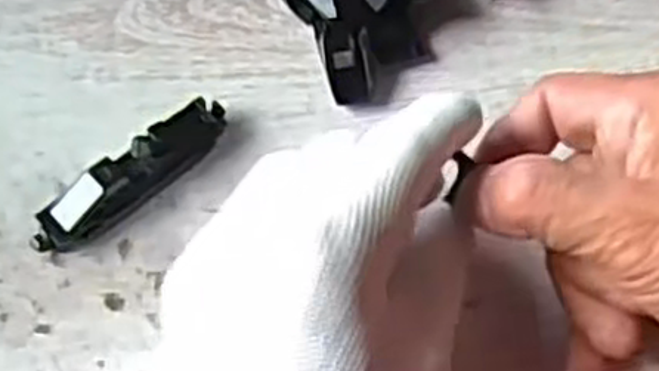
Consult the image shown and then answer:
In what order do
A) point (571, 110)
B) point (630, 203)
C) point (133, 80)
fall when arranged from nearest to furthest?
point (630, 203)
point (571, 110)
point (133, 80)

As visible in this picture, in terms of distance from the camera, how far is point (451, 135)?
1.068 ft

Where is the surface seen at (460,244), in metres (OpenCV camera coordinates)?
(0.041, 0.019, 0.336)

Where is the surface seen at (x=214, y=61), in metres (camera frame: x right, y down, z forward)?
(-0.045, -0.048, 0.418)

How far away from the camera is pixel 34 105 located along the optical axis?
40.2 centimetres

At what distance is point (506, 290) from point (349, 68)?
105 millimetres

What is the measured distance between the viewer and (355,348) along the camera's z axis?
0.947ft

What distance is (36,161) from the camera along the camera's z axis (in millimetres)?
391

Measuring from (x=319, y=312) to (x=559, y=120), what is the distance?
0.113 m

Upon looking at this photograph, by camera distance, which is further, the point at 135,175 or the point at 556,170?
the point at 135,175

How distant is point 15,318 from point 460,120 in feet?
0.541

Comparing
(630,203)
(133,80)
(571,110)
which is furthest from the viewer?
(133,80)

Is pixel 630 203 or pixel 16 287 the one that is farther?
pixel 16 287

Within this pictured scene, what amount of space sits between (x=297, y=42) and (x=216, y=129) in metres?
0.054

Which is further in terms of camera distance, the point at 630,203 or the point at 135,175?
the point at 135,175

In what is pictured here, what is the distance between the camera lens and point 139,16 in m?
0.426

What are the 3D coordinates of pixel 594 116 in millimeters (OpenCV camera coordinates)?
(83, -22, 340)

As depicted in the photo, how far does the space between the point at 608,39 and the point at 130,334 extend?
22.1 cm

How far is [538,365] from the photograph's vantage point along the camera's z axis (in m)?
0.372

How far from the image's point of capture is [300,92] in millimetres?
415

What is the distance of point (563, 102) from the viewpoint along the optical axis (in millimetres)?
348

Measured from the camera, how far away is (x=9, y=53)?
412 millimetres
